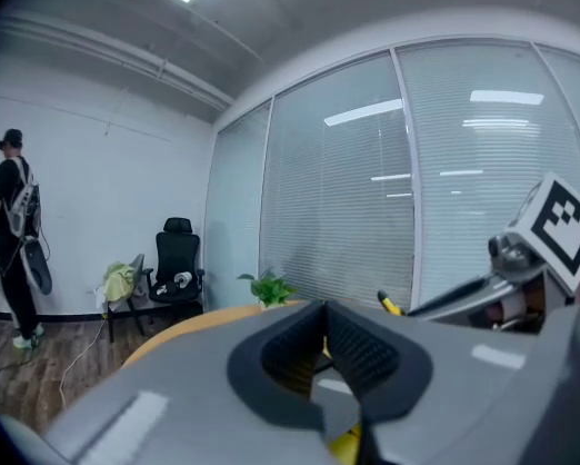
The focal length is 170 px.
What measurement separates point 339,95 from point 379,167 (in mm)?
643

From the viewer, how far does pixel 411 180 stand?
65.4 cm

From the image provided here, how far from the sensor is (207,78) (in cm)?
178.5

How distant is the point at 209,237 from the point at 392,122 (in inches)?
82.41

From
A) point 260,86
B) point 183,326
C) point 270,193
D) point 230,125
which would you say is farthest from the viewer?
point 230,125

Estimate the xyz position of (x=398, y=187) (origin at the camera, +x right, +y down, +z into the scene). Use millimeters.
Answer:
(533, -219, 700)

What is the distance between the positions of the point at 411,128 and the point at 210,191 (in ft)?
6.99

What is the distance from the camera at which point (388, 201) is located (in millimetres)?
737

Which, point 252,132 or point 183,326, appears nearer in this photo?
point 183,326

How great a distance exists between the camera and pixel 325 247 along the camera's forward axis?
0.97 meters

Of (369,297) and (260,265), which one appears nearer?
(369,297)

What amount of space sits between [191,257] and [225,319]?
62.27 inches

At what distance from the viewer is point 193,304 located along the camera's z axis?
201.0 cm

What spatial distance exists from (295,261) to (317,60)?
5.533 ft

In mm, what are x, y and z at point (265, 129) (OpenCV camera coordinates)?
(-255, -931, 1379)

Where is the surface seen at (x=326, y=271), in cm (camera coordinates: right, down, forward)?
(20.9, 23.7, 96.8)

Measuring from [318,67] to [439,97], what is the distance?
1.01 metres

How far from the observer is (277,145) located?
4.133ft

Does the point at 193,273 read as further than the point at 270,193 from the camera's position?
Yes

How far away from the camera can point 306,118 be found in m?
1.08

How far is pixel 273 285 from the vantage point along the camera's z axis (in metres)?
0.69

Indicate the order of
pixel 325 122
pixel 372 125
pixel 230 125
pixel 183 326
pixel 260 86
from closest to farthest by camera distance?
pixel 183 326 < pixel 372 125 < pixel 325 122 < pixel 260 86 < pixel 230 125

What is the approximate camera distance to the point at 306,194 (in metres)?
1.07
